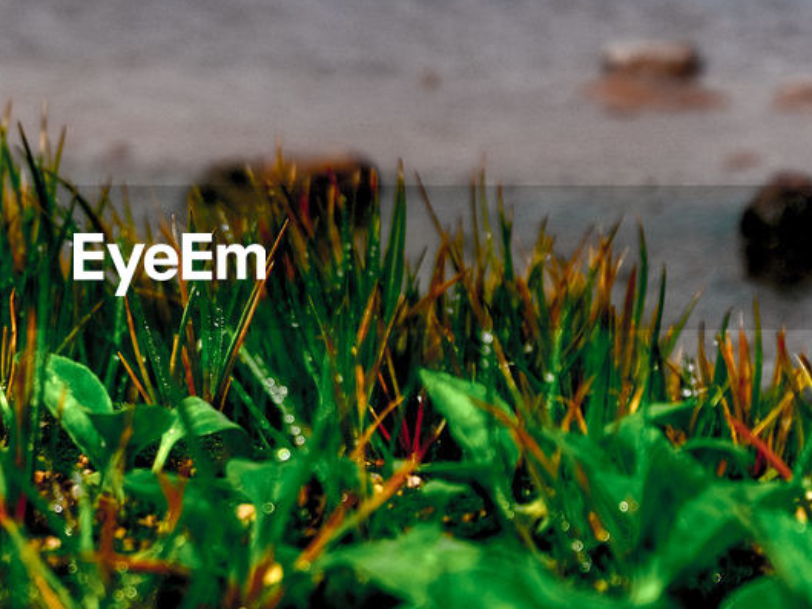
the rock @ (292, 189) span	0.15 m
depth of the rock @ (292, 189)	1.20 m
